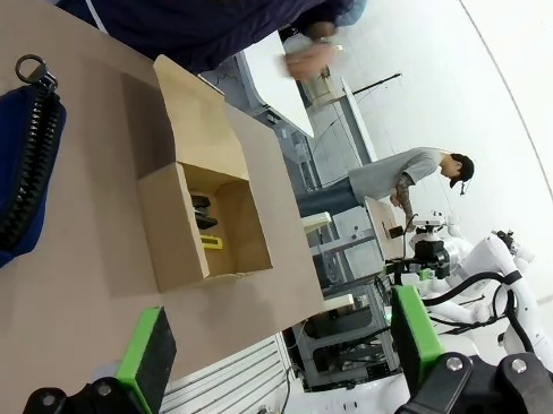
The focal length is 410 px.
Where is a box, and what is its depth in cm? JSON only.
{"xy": [186, 145], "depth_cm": 64.1}
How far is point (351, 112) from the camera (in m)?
3.661
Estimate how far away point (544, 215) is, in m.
3.322
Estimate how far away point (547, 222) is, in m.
3.297
